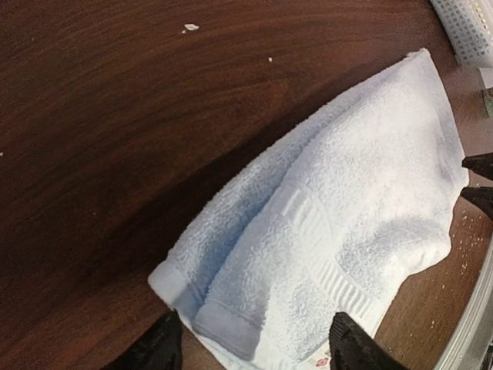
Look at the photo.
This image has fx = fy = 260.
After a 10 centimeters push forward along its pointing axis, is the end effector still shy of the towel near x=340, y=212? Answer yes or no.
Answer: No.
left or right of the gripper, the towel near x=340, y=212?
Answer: Right.
